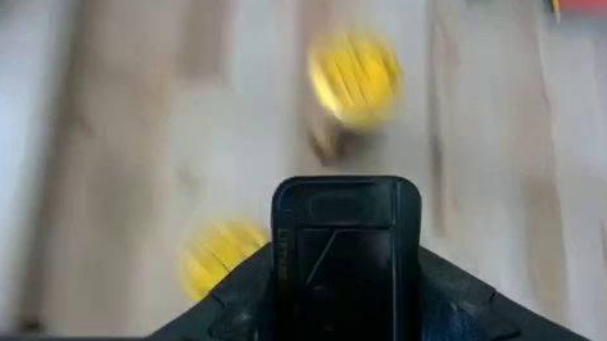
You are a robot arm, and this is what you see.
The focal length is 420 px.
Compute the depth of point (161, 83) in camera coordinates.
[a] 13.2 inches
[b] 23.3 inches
a
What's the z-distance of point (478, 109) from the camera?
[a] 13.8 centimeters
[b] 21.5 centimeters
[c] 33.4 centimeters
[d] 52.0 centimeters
c
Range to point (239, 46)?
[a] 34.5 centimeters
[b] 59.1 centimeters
a
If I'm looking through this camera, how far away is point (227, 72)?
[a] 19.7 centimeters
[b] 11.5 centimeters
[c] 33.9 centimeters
c
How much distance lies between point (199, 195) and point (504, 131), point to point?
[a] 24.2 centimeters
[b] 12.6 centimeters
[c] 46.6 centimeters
a
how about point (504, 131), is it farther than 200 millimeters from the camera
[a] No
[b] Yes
b
